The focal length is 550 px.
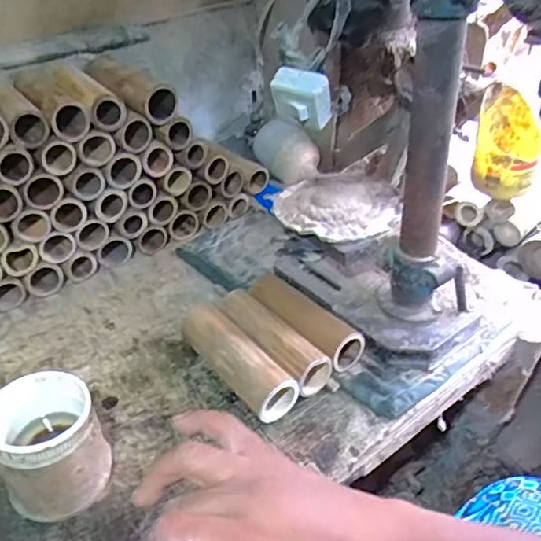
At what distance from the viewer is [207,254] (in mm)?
921

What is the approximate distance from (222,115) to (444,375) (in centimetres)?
68.7

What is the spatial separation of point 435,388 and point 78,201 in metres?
0.556

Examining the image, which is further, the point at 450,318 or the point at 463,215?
the point at 463,215

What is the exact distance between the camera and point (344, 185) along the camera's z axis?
0.790 metres

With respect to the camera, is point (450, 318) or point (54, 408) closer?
point (54, 408)

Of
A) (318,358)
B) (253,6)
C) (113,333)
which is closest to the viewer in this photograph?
(318,358)

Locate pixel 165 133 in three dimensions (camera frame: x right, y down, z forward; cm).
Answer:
(-15.9, -20.8, 82.9)

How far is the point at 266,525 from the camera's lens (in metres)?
0.262

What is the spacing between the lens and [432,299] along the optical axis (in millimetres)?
719

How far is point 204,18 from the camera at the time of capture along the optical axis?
1003 millimetres

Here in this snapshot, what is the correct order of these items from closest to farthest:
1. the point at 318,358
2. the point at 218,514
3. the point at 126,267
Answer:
the point at 218,514, the point at 318,358, the point at 126,267

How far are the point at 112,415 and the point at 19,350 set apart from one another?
0.189m

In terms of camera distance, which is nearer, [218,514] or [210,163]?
[218,514]

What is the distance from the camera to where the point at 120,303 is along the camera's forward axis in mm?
830

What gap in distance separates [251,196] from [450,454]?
0.603m

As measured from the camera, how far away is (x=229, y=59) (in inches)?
41.02

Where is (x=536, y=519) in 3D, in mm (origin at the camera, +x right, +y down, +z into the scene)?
(284, 266, 583)

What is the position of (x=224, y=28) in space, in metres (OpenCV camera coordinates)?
(-0.086, -0.453, 1.024)

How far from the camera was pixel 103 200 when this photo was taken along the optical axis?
2.711 ft

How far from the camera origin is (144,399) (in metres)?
0.674

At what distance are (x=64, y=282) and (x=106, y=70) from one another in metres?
0.334

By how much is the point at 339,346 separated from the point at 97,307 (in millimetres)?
382
